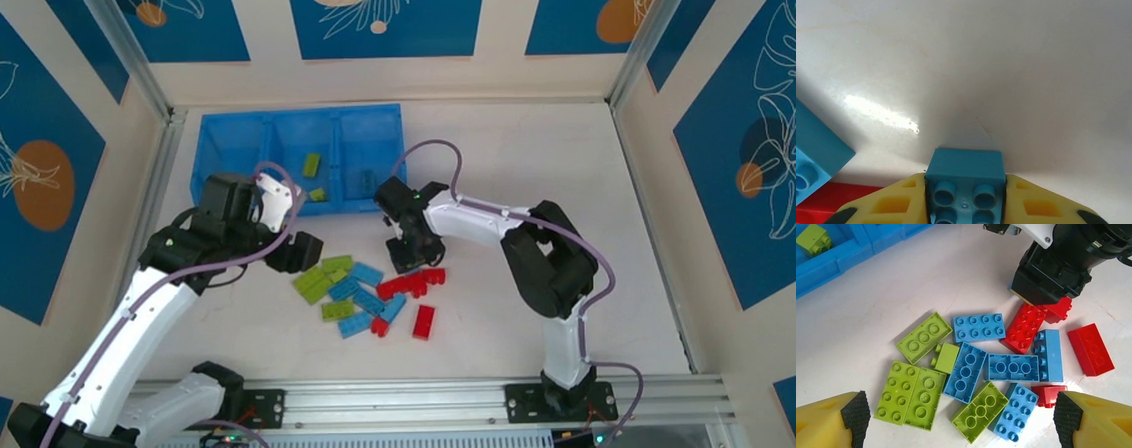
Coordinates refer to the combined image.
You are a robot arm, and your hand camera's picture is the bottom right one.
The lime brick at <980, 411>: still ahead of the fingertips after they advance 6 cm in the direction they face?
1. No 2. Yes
2
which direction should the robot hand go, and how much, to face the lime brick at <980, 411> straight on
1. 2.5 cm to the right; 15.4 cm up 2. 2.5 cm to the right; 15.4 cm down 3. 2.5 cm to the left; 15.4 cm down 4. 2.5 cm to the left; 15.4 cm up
2
